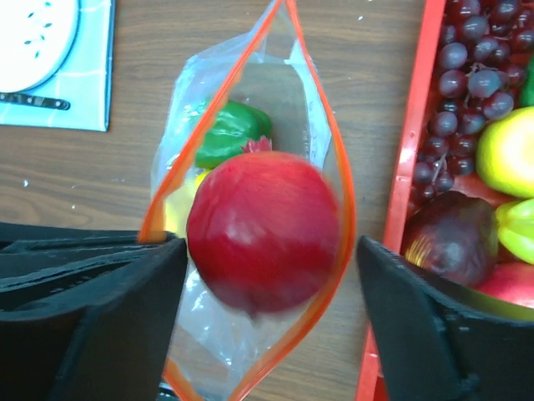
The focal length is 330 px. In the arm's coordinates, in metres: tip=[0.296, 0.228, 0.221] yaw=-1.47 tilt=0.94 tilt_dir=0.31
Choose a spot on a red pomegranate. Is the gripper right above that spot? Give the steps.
Red pomegranate: pixel (263, 230)
Where the gripper would land: (270, 245)
Error right in the image ≈ 0.003 m
Error up in the image ≈ 0.008 m
Image right, in the arm's axes = (cos(yaw), sin(yaw)) = (cos(-1.47), sin(-1.47)) = (0.101, -0.995)
Image up, in the arm's axes = (-sin(yaw), cos(yaw)) = (0.995, 0.101)
Move = error right × image right + error up × image up = 0.003 × (0.101, -0.995) + 0.008 × (0.995, 0.101) = (0.008, -0.002) m
New position = tip + move = (0.296, 0.228) + (0.008, -0.002) = (0.304, 0.226) m
Length of the move = √(0.008² + (-0.002)²) = 0.008 m
Lined up (within 0.02 m)? 0.008 < 0.02, so yes
